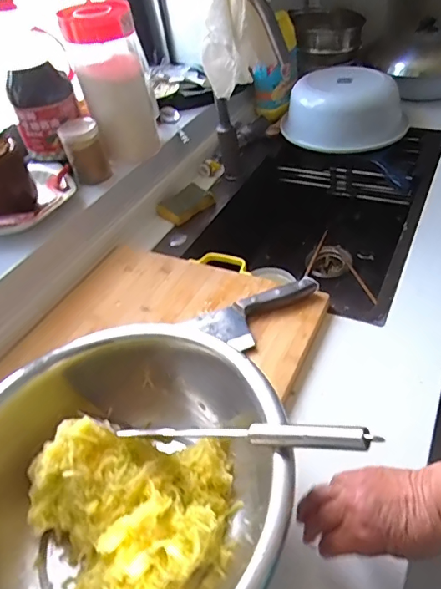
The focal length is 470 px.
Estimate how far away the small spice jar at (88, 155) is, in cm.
83.8
